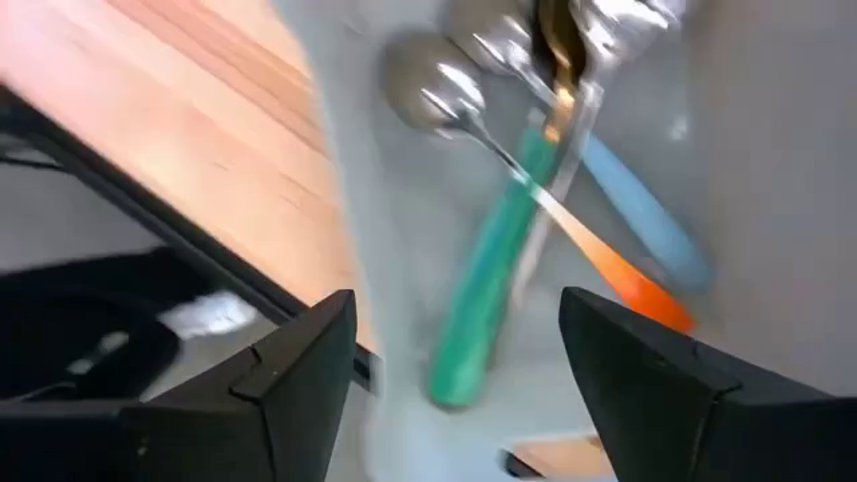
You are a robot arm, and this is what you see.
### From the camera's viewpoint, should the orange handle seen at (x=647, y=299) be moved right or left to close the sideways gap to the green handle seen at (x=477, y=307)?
left

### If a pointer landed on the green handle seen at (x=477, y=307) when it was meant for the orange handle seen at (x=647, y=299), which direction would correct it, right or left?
right

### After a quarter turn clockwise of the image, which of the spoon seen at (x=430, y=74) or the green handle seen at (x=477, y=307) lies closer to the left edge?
the green handle

